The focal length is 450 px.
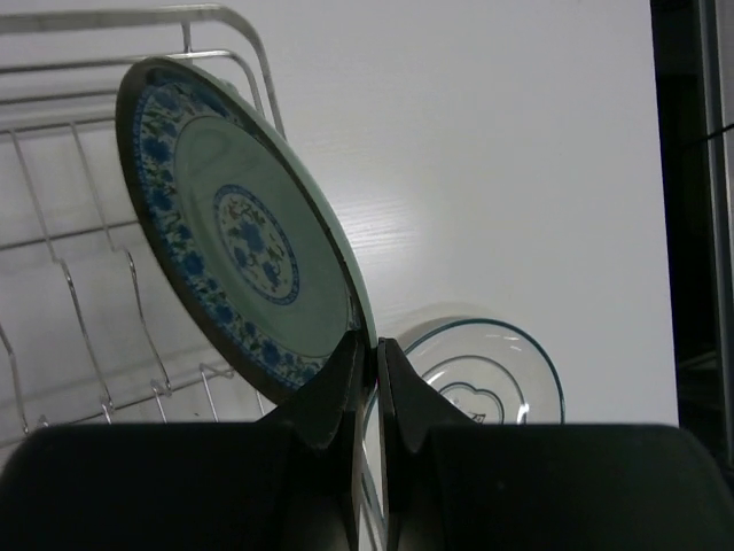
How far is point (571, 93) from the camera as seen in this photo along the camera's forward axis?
42.3 cm

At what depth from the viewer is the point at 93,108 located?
0.929 feet

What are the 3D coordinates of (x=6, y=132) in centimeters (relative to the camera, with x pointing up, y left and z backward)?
(8.9, 22.1, -26.7)

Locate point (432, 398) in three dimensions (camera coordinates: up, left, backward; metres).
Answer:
(-0.024, -0.012, -0.092)

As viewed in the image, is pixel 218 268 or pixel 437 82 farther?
pixel 437 82

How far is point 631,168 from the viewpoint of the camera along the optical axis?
455 mm

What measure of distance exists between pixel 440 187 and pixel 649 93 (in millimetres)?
269

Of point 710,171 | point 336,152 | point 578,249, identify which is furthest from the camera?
point 710,171

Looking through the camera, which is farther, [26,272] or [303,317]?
[26,272]

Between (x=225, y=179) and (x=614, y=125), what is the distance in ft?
1.378

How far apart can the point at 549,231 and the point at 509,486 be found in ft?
1.388

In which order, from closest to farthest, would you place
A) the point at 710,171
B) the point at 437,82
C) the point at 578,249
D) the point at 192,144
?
1. the point at 192,144
2. the point at 437,82
3. the point at 578,249
4. the point at 710,171

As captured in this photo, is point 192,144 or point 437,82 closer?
point 192,144

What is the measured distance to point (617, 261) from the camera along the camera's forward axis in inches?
17.89

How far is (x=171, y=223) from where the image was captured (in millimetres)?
197

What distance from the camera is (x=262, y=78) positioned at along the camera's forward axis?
0.318m

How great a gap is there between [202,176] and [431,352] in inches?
10.07

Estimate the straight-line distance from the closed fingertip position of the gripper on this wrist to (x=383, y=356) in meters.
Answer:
0.027

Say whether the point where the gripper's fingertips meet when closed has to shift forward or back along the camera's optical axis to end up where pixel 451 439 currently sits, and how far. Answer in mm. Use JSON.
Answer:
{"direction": "back", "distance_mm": 110}

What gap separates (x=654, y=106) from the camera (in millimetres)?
464

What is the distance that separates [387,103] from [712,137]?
0.512m

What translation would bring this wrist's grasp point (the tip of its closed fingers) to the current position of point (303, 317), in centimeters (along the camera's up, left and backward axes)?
(0.7, 2.5, -2.6)

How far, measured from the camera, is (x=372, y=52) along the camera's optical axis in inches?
13.73

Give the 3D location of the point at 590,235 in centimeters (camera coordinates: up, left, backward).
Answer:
(4.4, -21.0, -43.9)

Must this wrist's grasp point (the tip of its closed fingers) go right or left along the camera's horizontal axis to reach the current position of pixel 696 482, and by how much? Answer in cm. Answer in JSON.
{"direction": "right", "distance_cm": 2.5}

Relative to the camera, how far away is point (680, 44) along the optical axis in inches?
24.50

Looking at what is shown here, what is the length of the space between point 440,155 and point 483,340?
0.163 m
